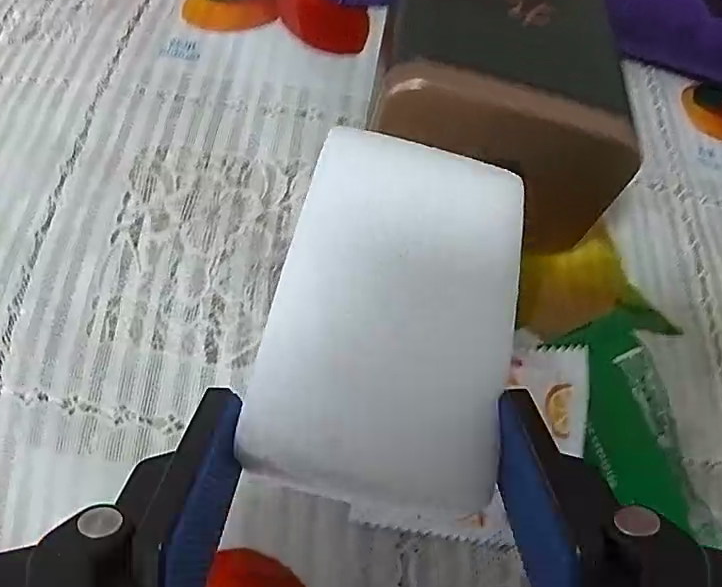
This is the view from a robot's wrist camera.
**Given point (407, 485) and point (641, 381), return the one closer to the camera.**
point (407, 485)

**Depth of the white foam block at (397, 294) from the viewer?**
123mm

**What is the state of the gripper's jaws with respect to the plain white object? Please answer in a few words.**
Closed around its sides

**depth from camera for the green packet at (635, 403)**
183mm

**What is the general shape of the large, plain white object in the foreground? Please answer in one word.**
Rectangular

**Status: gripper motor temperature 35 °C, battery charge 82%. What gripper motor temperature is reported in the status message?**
The reported gripper motor temperature is 35 °C.

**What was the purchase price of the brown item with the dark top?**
The price of the brown item cannot be determined from the photo.

